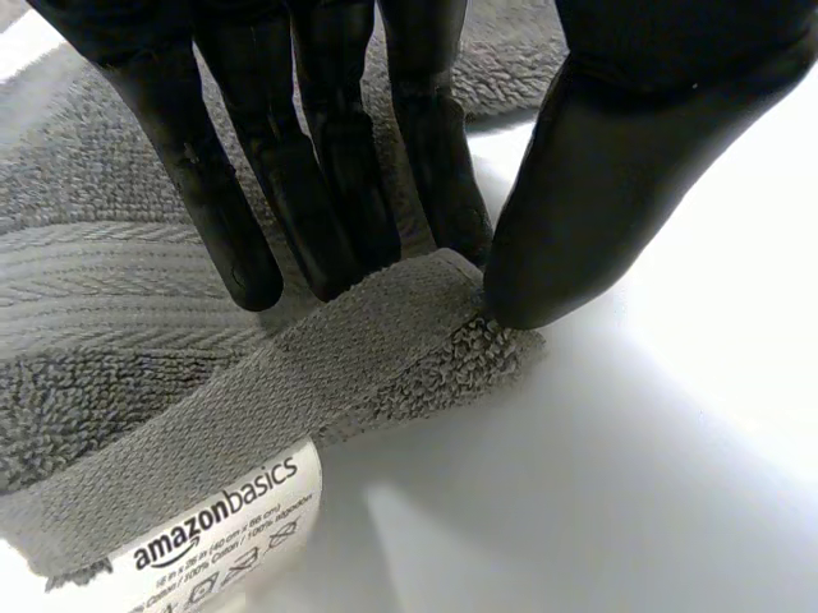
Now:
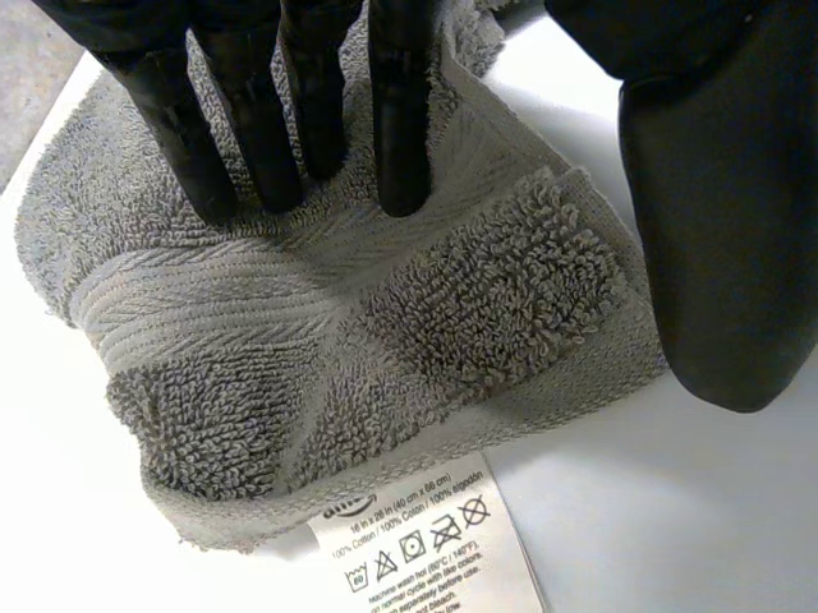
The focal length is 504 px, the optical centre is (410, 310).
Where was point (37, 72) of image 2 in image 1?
out of view
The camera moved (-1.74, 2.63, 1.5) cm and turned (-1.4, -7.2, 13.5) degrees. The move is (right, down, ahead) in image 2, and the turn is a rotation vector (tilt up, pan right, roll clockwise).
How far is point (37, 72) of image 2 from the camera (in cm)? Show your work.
In image 1: out of view, so can't triangulate
Estimated depth ≈ 60.9 cm
